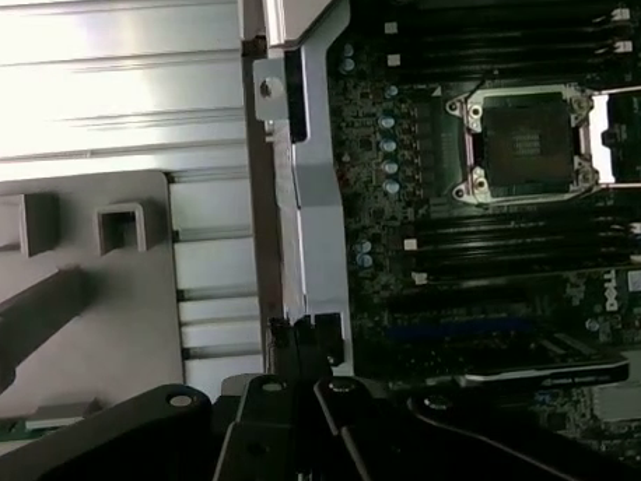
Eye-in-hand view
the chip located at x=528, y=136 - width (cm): 6
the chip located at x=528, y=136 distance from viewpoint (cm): 36
